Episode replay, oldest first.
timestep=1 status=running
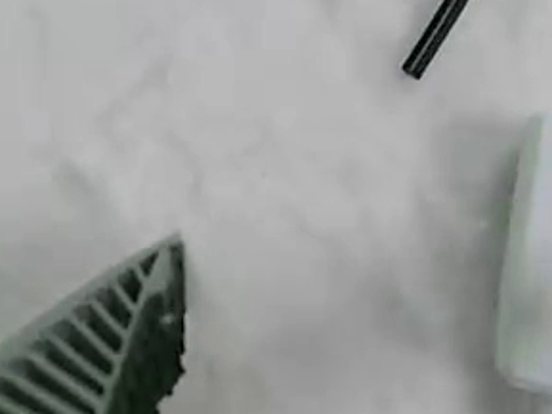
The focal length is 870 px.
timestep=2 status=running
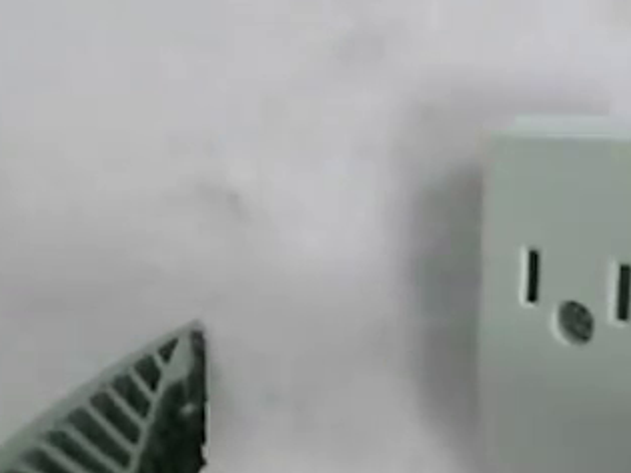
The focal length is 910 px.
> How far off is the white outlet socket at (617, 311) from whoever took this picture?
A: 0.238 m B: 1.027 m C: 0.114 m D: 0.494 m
C
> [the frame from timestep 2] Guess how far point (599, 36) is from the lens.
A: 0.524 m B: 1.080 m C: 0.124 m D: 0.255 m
C
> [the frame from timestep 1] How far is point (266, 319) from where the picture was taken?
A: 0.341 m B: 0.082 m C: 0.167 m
C
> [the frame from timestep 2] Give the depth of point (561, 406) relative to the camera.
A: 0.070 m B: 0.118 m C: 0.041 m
B
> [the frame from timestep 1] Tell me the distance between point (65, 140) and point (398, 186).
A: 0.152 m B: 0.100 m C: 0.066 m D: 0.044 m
C
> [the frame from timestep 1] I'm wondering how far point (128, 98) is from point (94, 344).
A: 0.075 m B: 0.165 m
A
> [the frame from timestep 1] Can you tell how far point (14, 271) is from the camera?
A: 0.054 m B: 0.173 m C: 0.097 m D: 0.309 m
B
